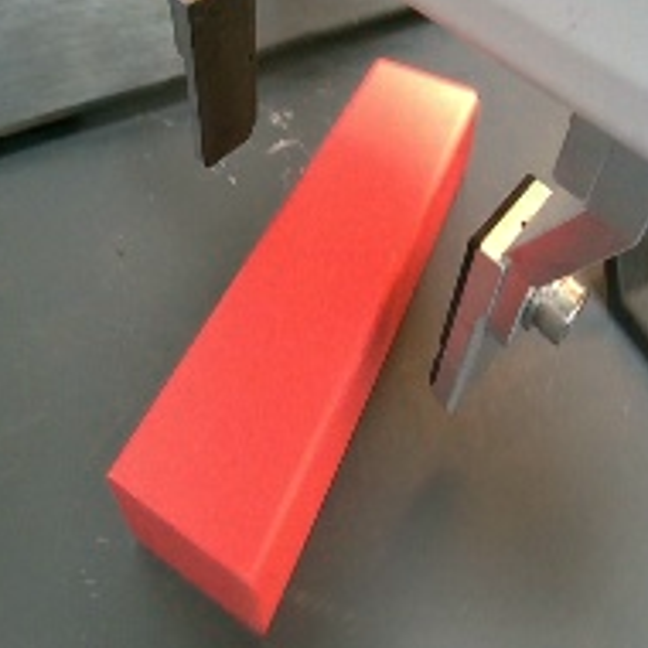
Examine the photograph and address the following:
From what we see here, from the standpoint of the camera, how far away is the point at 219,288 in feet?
0.587

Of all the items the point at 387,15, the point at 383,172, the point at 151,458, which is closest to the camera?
the point at 151,458

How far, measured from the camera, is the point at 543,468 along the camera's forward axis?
148 millimetres

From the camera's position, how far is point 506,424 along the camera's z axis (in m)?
0.155

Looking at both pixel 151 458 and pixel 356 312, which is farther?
pixel 356 312

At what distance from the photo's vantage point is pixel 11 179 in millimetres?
207

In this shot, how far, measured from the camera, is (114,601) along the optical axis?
12.6 cm

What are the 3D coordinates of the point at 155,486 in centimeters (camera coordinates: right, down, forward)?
(-3.7, 2.7, 11.4)

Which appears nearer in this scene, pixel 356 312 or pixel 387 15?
pixel 356 312

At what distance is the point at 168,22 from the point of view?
0.226 metres

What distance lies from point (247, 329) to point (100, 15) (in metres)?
0.146

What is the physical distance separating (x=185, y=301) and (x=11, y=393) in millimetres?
57

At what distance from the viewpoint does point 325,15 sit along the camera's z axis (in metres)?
0.248

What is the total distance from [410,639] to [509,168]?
0.476 feet

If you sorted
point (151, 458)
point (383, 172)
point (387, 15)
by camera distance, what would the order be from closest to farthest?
point (151, 458)
point (383, 172)
point (387, 15)

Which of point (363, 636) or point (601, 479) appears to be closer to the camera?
point (363, 636)

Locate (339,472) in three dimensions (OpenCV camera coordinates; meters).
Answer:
(0.004, 0.030, 0.145)

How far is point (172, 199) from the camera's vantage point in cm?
20.2

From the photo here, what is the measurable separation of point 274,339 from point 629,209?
7.9 centimetres

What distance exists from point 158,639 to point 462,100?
15.8 cm

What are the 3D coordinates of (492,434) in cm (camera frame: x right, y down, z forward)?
(4.8, 2.4, 15.3)

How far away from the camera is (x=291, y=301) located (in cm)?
14.2

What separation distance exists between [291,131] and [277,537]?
0.485ft
